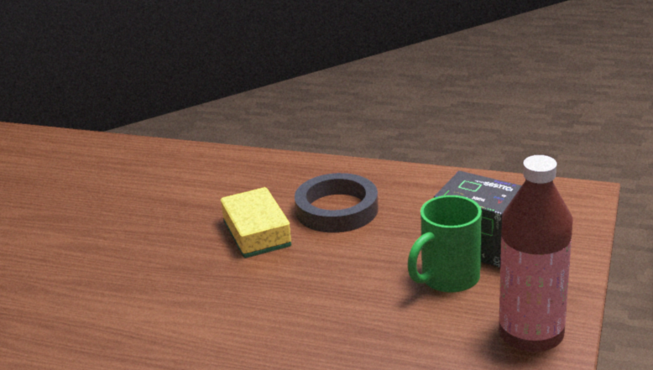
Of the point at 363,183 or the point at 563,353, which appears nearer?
the point at 563,353

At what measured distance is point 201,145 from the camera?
143.0cm

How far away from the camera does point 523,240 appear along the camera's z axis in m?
0.935

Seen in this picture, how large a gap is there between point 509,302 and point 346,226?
11.11 inches

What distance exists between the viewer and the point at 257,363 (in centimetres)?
101.1

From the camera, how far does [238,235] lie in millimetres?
1170

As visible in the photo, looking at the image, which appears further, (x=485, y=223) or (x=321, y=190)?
(x=321, y=190)

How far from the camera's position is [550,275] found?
95.1 centimetres

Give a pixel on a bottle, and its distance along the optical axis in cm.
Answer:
(535, 261), 94.2 cm

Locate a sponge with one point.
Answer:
[256, 222]

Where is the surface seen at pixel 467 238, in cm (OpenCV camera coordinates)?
(15.2, 5.8, 106.0)

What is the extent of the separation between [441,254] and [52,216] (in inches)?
20.85

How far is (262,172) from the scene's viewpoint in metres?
1.351

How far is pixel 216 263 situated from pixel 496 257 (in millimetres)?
327

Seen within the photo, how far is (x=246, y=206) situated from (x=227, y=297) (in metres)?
0.141

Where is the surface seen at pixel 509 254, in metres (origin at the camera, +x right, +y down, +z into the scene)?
(0.178, 0.068, 0.956)

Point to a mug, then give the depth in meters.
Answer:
[448, 244], 1.060 meters

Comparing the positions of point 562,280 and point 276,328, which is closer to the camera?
point 562,280

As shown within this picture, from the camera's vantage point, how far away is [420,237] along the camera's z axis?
1.054m

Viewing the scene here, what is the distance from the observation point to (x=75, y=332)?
3.526 feet
